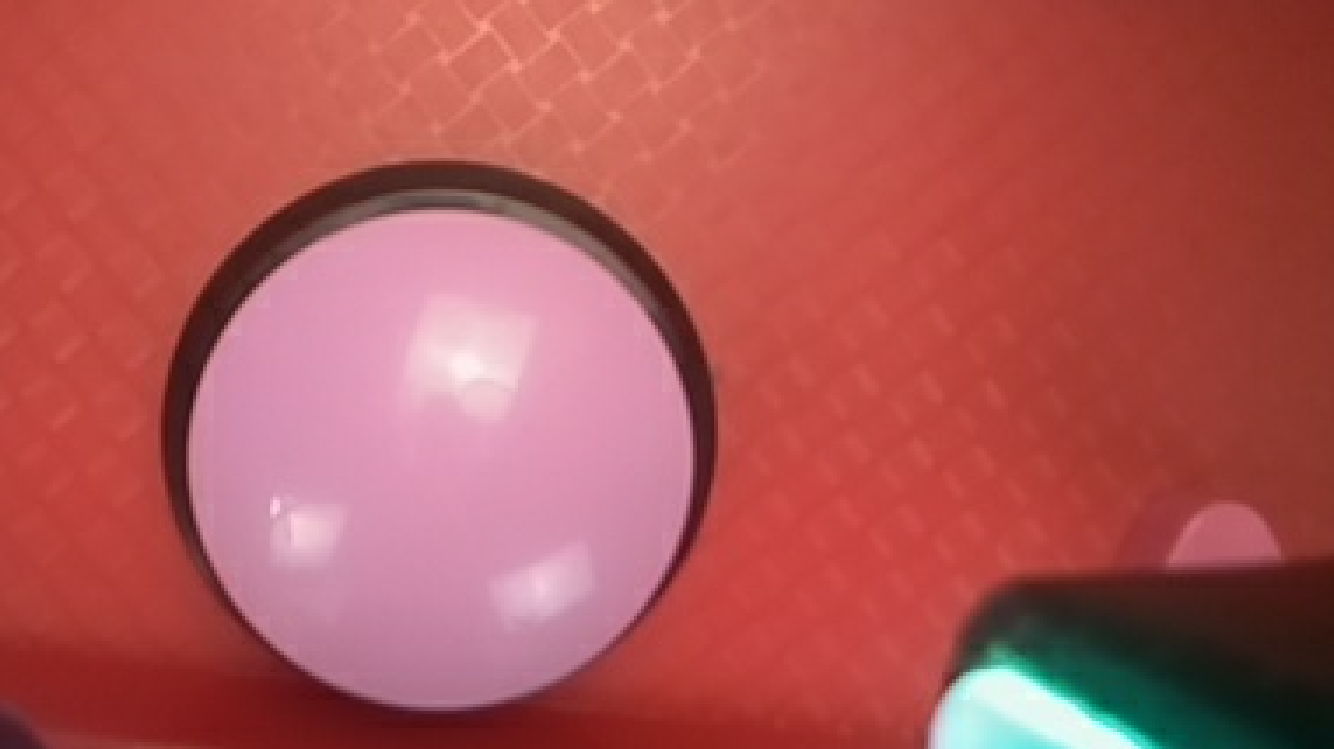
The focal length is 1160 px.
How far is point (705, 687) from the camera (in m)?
0.199
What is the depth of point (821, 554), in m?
0.198
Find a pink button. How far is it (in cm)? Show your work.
Location: (442, 449)
Edges: (183, 514), (699, 370)
Span in pixels = sqrt((699 - 183)^2 + (514 - 370)^2) = 536 px
Real span: about 7.5 cm
Depth = focal length * real span / span in pixels = 1160 * 7.5 / 536 = 16.2 cm
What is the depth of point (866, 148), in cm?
19.5
